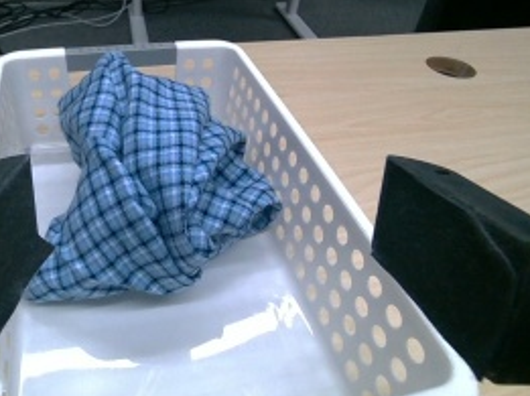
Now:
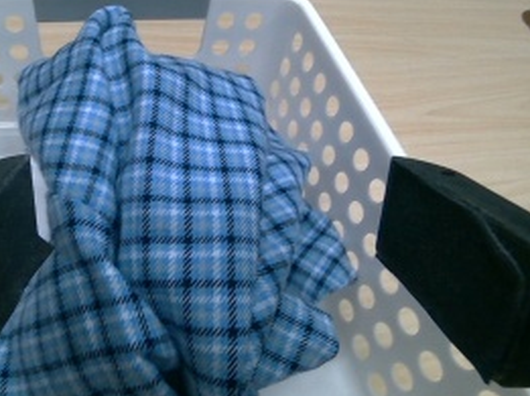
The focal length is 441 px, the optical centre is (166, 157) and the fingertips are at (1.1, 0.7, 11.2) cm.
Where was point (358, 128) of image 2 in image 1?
[279, 125]
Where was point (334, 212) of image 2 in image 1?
[268, 174]
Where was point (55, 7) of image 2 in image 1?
[79, 61]
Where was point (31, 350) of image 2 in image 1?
[84, 240]
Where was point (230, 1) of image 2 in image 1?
[190, 51]
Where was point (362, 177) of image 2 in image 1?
[284, 154]
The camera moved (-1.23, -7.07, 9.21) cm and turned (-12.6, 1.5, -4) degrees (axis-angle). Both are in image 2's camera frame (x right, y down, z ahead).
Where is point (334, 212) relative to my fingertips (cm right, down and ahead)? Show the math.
In image 1: (268, 174)
Lens distortion: small
With the camera's turn undone = (268, 174) rotated by (12.6, -1.5, 4) degrees = (259, 83)
Disparity in y = 83 - 212 = -129 px
Pixels from centre = 83 - 157 = -74 px
Depth = (focal length · move down - pixels from centre · move ahead) / disparity = (441 · (-7.07) - (-74) · 9.21) / (-129) = (-3117.87 - (-681.54)) / (-129) = -2436.33 / (-129) = 18.9 cm
Right of the camera = (x - centre x) · depth / focal length = (334 - 166) · 18.9 / 441 = 7.2 cm
Down from the camera = (y - centre y) · depth / focal length = (212 - 157) · 18.9 / 441 = 2.4 cm
Offset = (right, down, depth) - fingertips = (7.2, 2.4, 18.9) - (1.1, 0.7, 11.2) = (6.1, 1.7, 7.7) cm
Would closing now pinch that exact spot? no
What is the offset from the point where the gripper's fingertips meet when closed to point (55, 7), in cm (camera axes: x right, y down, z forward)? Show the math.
In image 1: (79, 61)
Lens distortion: small
With the camera's turn undone = (79, 61) rotated by (12.6, -1.5, 4) degrees = (71, -55)
Disparity in y = -55 - 7 = -62 px
Pixels from centre = -55 - 157 = -212 px
Depth = (focal length · move down - pixels from centre · move ahead) / disparity = (441 · (-7.07) - (-212) · 9.21) / (-62) = (-3117.87 - (-1952.52)) / (-62) = -1165.35 / (-62) = 18.8 cm
Right of the camera = (x - centre x) · depth / focal length = (55 - 166) · 18.8 / 441 = -4.7 cm
Down from the camera = (y - centre y) · depth / focal length = (7 - 157) · 18.8 / 441 = -6.4 cm
Offset = (right, down, depth) - fingertips = (-4.7, -6.4, 18.8) - (1.1, 0.7, 11.2) = (-5.8, -7.1, 7.6) cm
Would closing now pinch that exact spot? no
